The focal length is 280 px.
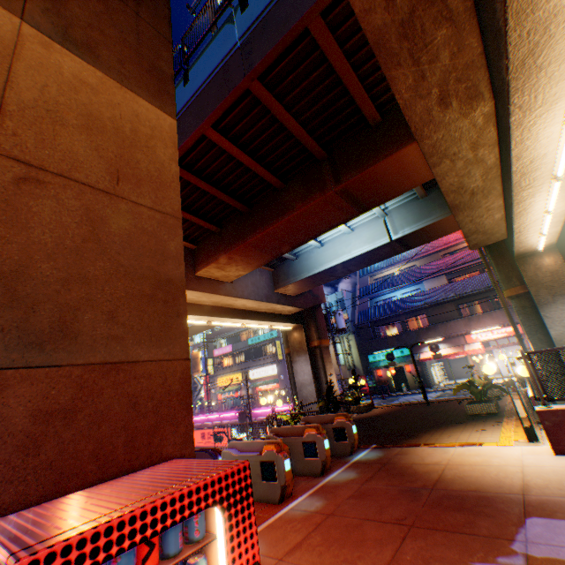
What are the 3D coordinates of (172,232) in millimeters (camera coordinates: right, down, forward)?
(-1163, -528, 2988)

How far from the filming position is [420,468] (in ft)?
22.4

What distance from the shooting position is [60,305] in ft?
6.58

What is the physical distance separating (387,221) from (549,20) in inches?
376

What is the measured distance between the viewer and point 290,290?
17.3m

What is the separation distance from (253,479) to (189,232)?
9605 millimetres

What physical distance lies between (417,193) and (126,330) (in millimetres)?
12430

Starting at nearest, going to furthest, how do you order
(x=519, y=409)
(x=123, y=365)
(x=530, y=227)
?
(x=123, y=365) < (x=519, y=409) < (x=530, y=227)

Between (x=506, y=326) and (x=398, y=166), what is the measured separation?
23082mm

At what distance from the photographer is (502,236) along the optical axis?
12.2m

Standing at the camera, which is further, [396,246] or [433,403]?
[433,403]

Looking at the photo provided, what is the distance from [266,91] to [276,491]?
9.34 metres

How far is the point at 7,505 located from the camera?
1.52m

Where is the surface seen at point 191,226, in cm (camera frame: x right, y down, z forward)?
(-390, -240, 1207)

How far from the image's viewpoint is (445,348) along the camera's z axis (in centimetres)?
2627

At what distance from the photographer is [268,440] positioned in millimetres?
6914

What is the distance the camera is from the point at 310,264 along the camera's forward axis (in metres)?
15.4

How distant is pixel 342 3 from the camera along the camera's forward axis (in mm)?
5742

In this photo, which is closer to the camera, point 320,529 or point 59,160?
point 59,160

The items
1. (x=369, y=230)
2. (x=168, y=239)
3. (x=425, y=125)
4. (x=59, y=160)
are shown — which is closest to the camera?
(x=59, y=160)

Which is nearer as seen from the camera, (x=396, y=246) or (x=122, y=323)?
(x=122, y=323)

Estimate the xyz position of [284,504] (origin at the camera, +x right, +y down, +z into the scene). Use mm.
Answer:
(48, 4811, 6121)

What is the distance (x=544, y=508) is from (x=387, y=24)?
791 cm
